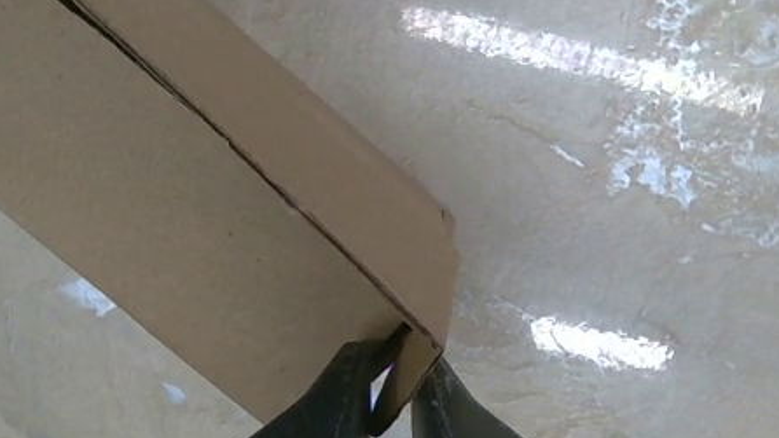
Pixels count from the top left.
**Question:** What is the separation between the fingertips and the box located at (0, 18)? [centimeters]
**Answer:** Estimated at 10.5 centimeters.

